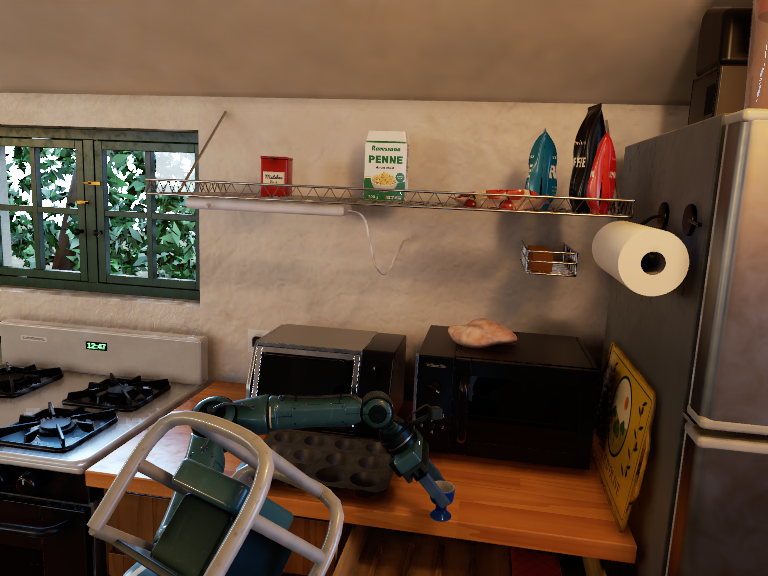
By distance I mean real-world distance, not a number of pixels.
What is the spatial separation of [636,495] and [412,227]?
98.5 cm

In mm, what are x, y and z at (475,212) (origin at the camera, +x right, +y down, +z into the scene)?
(276, -228, 1802)

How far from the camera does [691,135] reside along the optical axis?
1.081 meters

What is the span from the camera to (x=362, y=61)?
64.65 inches

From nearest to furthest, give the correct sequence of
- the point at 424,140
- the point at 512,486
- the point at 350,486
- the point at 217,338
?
the point at 350,486
the point at 512,486
the point at 424,140
the point at 217,338

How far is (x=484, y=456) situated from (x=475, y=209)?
2.037ft

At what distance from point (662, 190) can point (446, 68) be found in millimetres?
687

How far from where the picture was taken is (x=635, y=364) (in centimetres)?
135.6

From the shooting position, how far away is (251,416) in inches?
43.02

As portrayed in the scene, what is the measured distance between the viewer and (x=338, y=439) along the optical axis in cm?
153.5

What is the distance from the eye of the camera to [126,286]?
2.163m

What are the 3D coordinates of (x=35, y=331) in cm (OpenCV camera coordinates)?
(-119.7, 14.9, 205.1)

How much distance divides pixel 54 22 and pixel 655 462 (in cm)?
185.1

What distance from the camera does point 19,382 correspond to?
190.4cm

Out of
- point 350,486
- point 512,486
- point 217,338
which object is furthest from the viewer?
point 217,338

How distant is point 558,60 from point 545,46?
2.55 inches

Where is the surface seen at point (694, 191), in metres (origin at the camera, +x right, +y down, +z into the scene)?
(0.542, -0.169, 1.043)

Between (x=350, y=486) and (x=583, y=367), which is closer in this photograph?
(x=350, y=486)

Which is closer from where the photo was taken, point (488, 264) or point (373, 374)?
point (373, 374)

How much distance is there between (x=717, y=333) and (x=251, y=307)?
142.9cm

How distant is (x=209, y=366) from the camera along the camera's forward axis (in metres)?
2.042

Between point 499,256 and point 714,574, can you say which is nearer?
point 714,574

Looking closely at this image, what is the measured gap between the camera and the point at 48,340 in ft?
6.717
